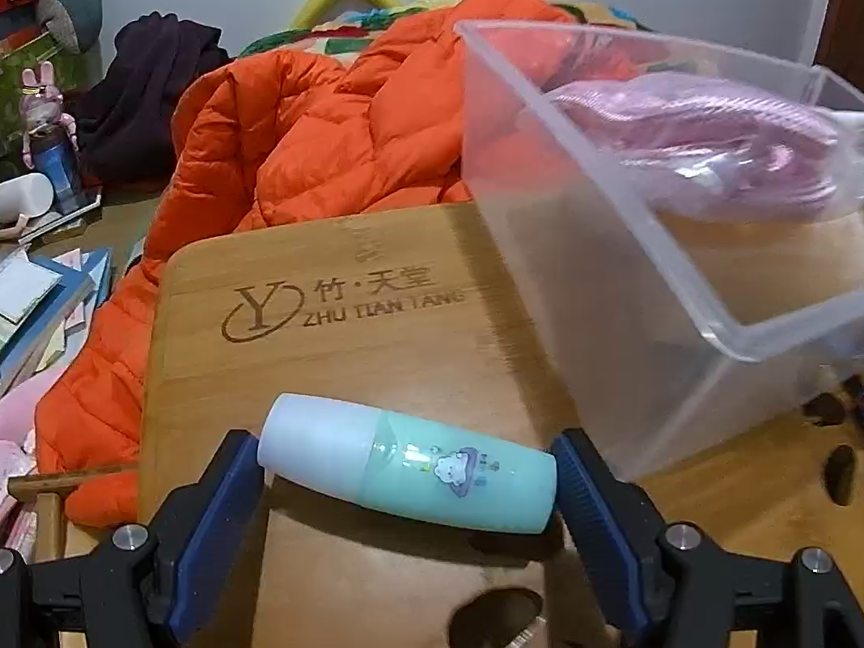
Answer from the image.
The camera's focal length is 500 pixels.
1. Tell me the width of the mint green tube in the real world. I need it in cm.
2.3 cm
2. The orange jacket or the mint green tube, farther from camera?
the orange jacket
